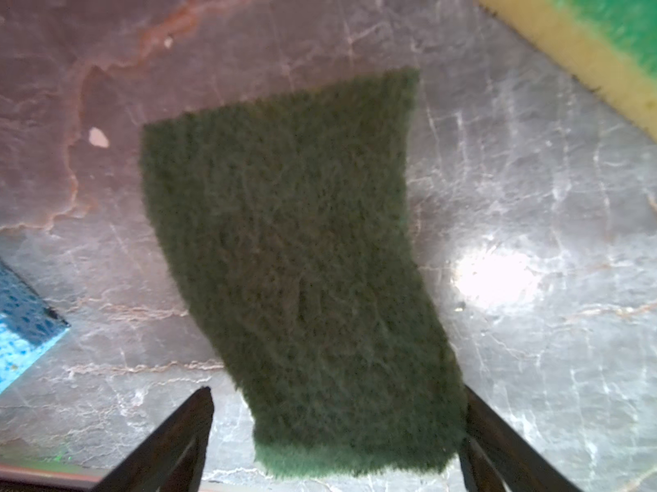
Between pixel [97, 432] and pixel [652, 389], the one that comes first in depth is pixel [652, 389].
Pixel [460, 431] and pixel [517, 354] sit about 1.3 inches from each other.
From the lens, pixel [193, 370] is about 4.6 inches away.
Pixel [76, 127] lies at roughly 3.6 inches from the camera.
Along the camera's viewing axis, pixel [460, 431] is 3.5 inches out.
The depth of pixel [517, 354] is 3.8 inches.
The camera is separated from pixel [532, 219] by 3.3 inches.
